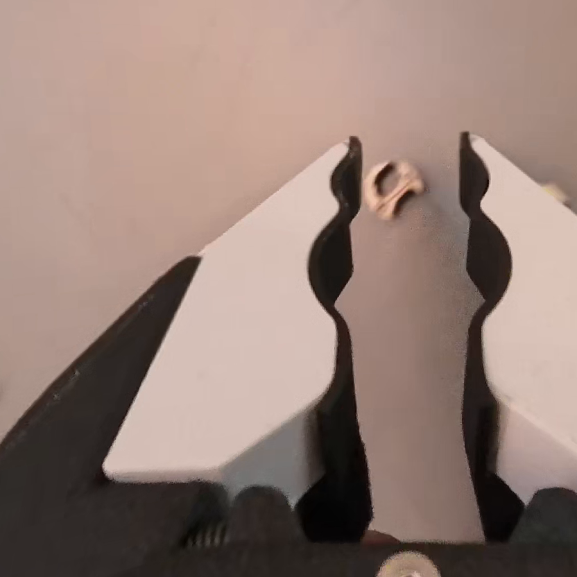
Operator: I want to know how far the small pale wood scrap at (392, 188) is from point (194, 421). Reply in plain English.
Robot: 4.6 in
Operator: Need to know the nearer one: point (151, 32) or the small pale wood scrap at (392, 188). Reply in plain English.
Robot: Looks like the small pale wood scrap at (392, 188).
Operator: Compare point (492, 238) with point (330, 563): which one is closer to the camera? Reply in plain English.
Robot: Pretty sure it's point (330, 563).
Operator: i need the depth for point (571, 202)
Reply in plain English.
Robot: Depth: 5.8 in.
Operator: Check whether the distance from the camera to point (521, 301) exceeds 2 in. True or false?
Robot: True
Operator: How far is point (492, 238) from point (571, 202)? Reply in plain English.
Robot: It comes to 2.9 in.
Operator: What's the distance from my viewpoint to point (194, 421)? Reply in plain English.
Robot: 3.0 in.
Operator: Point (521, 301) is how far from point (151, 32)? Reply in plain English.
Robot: About 6.8 in apart.
